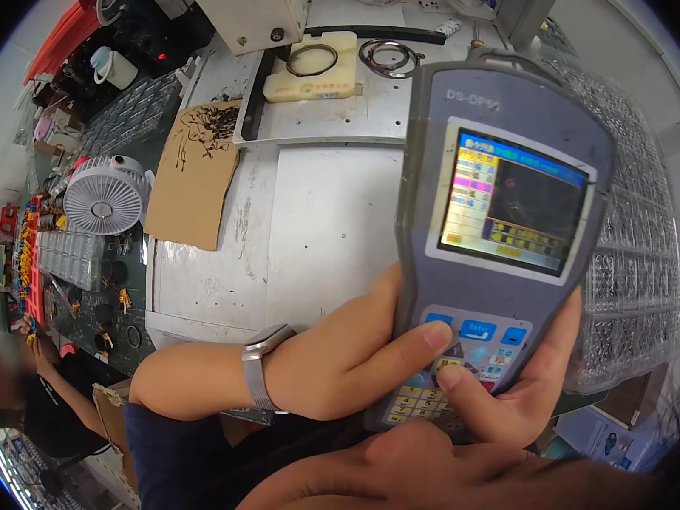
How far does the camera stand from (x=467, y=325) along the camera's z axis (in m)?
0.114

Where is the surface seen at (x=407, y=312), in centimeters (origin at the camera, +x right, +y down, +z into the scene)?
(3.2, 2.7, 12.1)

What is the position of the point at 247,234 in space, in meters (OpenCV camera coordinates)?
(-0.084, -0.019, 0.229)

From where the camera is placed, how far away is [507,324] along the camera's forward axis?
0.354 ft

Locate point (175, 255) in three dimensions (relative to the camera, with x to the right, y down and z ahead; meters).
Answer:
(-0.172, -0.001, 0.235)

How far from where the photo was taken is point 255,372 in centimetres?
13.8

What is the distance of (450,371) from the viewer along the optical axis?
121 millimetres

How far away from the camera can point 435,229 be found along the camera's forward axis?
0.334 ft

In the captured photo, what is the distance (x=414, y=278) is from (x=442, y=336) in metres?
0.032

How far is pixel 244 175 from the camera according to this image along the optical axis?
0.767ft

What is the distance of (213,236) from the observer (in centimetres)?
22.7

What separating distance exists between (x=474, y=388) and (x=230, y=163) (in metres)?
0.265

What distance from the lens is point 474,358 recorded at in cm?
12.0

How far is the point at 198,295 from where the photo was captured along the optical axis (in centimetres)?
22.8
